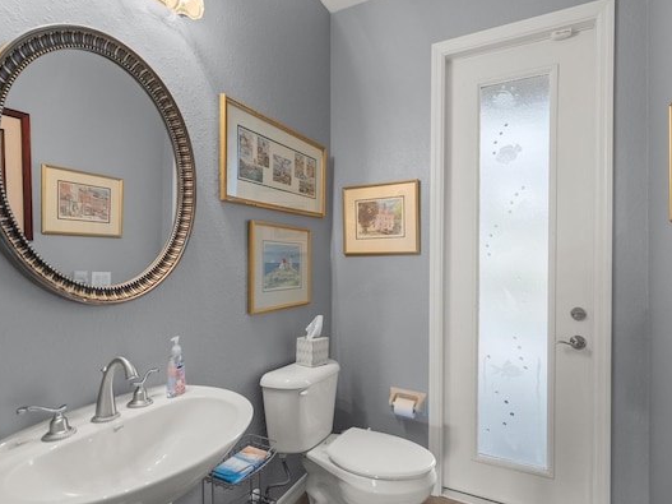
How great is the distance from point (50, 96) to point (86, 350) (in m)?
0.71

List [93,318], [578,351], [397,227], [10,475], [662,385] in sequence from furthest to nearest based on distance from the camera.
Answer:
[397,227]
[578,351]
[662,385]
[93,318]
[10,475]

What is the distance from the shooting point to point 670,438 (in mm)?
1444

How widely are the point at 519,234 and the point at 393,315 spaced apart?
0.78m

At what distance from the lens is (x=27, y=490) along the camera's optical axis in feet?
2.92

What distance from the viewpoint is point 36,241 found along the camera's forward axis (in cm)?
107

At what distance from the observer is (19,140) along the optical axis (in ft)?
3.42

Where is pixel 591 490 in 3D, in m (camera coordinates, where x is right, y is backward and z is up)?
(1.15, -1.78, -1.07)

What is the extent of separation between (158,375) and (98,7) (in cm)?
116

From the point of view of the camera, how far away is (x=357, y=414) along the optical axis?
231 cm

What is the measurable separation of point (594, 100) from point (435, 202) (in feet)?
2.76

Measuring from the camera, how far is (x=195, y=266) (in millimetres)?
1521

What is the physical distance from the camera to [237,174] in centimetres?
170

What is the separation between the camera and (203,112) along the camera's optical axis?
5.08 feet

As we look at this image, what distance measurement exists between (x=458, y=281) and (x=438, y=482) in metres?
1.05

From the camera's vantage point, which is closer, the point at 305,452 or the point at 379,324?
the point at 305,452

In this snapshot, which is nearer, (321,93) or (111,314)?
(111,314)

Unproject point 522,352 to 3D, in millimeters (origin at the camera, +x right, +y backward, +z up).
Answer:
(911, -1944, -492)

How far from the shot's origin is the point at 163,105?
4.55 feet

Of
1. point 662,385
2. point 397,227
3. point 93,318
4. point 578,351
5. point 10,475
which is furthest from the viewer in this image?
point 397,227

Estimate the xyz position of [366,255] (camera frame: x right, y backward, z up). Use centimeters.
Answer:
(18, -229, -2)

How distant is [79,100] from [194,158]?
0.40m

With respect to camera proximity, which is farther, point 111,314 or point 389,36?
point 389,36
